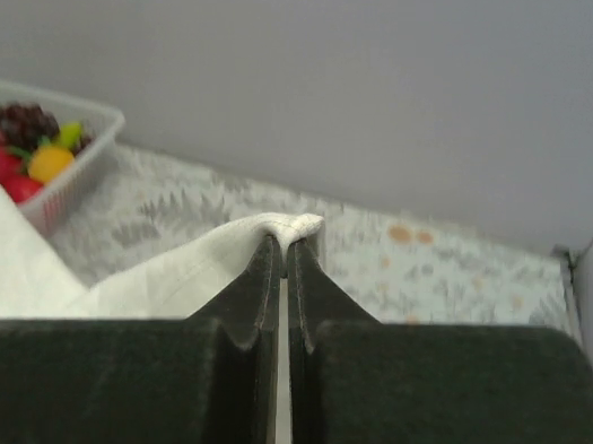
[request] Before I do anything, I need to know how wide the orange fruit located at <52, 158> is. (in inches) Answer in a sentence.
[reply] Measured across, the orange fruit located at <52, 158> comes to 2.3 in.
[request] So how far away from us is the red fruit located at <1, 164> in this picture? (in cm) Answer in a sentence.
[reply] The estimated depth of the red fruit located at <1, 164> from the camera is 64.0 cm.
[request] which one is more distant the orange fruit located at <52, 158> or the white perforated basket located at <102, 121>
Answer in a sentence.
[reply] Of the two, the orange fruit located at <52, 158> and the white perforated basket located at <102, 121>, the farther is the white perforated basket.
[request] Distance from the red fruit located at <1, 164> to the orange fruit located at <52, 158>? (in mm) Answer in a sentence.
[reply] The straight-line distance between the orange fruit located at <52, 158> and the red fruit located at <1, 164> is 74 mm.
